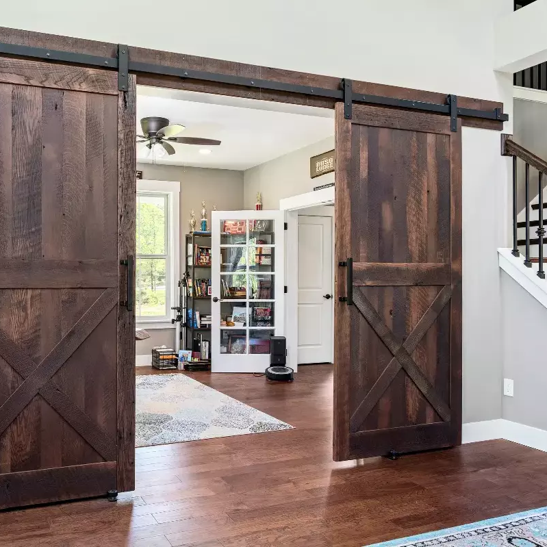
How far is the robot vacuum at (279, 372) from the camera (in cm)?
668.8
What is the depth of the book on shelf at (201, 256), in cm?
789.1
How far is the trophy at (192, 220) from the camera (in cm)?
807.8
